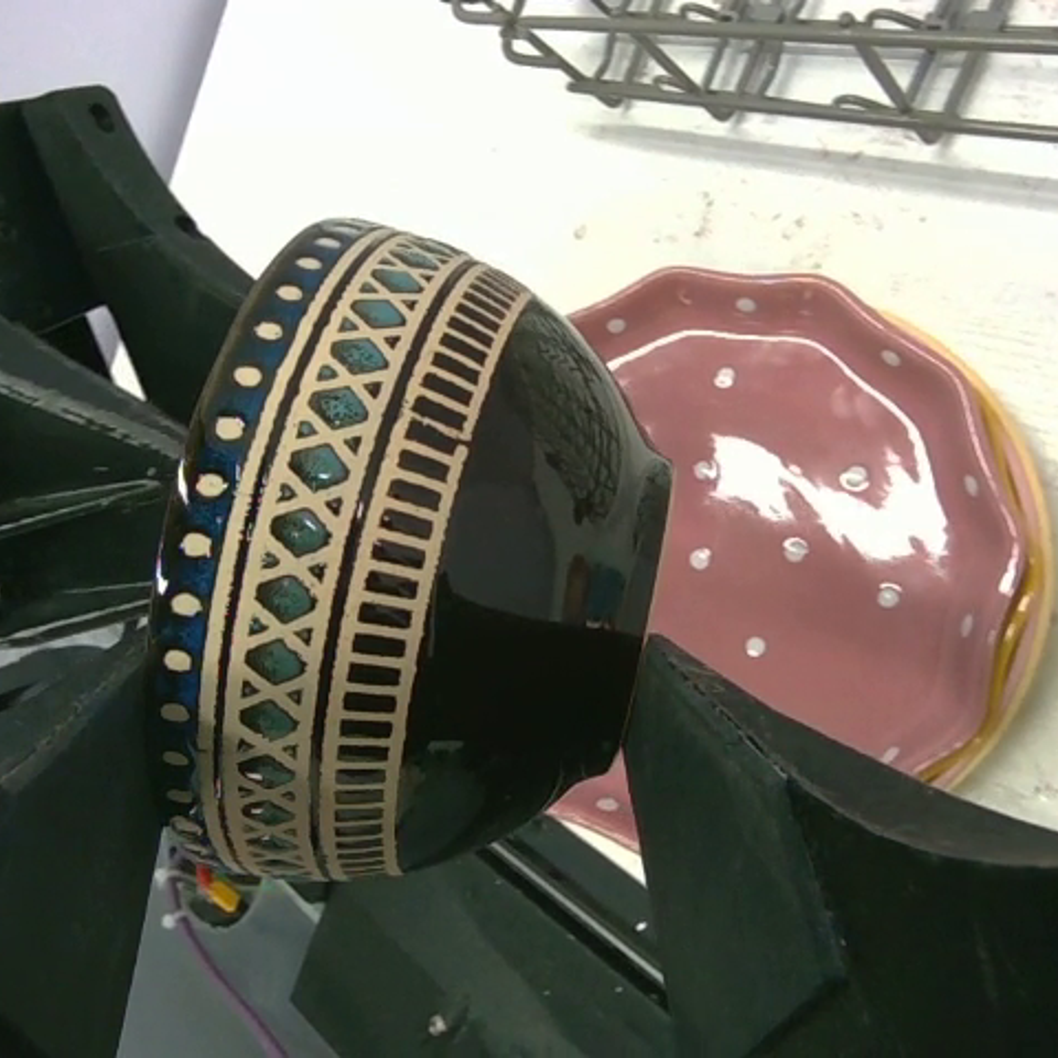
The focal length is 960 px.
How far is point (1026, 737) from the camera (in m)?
0.297
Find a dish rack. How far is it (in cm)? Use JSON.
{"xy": [702, 56], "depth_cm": 40.2}
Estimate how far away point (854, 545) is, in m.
0.299
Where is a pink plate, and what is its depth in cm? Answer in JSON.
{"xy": [843, 538], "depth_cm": 30.1}
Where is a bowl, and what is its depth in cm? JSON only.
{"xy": [415, 534], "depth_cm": 11.3}
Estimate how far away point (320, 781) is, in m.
0.117
